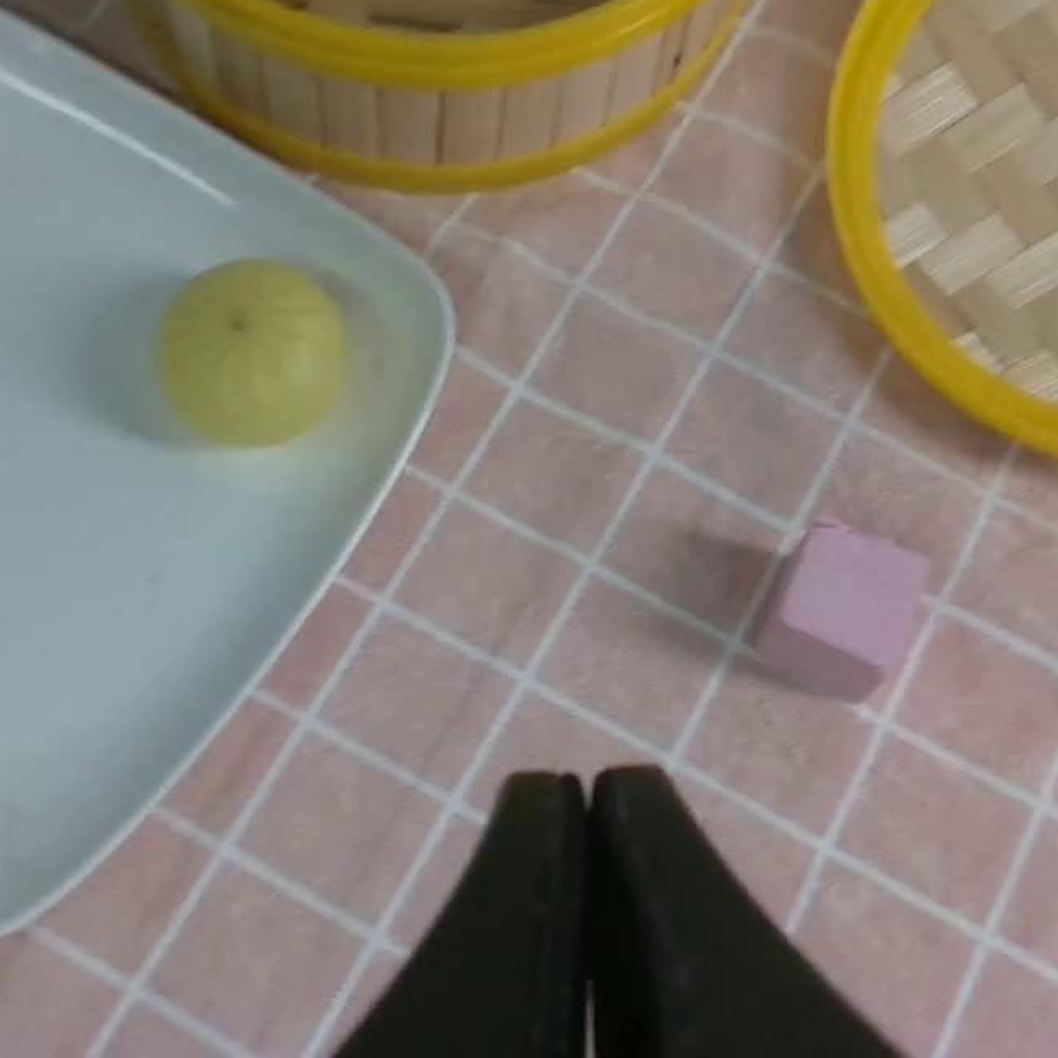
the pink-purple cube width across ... 3.9 centimeters
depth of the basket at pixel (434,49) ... 43.2 centimeters
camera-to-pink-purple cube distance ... 40.3 centimeters
